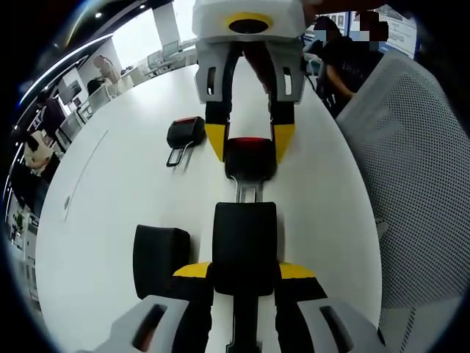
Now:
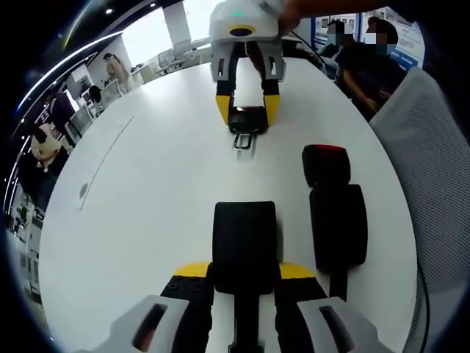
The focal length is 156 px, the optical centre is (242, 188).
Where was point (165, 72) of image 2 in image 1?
[155, 74]
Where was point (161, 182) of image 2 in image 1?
[114, 198]
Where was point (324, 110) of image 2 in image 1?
hidden
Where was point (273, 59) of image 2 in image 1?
moved
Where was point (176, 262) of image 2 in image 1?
[120, 267]
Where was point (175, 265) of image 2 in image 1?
[119, 269]
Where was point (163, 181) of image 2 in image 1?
[115, 197]
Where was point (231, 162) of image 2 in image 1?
[163, 179]
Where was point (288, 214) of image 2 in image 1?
[202, 233]
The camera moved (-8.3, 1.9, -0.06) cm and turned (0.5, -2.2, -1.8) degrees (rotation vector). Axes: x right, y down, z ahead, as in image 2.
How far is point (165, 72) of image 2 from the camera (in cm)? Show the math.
Same point in image 1: (155, 74)
Lens distortion: too large to triangulate
Estimated depth ~ 266.3 cm
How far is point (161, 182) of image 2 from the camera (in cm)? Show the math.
Same point in image 1: (114, 198)
Lens distortion: too large to triangulate
Estimated depth ~ 19.0 cm
